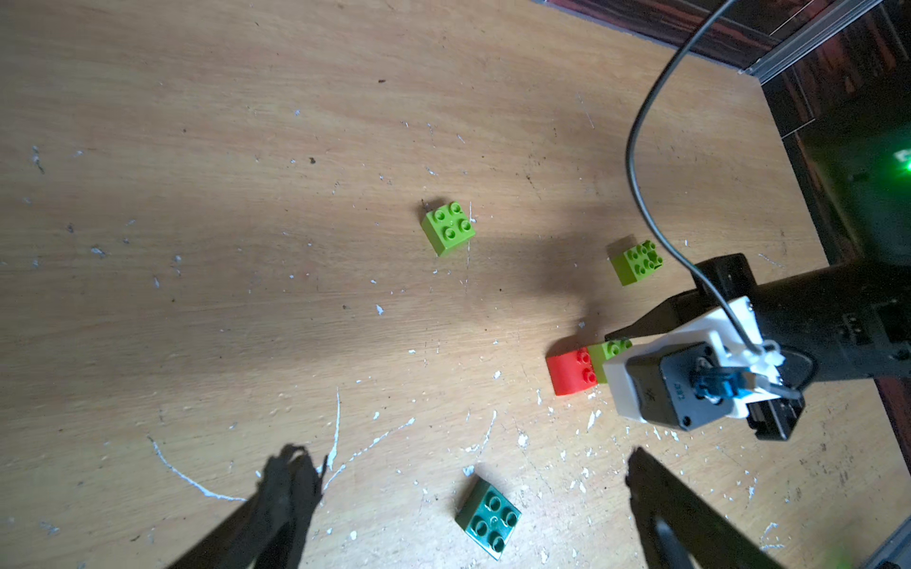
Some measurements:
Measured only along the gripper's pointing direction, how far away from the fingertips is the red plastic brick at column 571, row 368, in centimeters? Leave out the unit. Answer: 15.9
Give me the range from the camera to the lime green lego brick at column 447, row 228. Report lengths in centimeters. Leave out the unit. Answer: 26.2
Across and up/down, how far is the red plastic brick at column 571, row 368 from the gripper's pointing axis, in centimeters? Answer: 9.2 right and 9.8 down
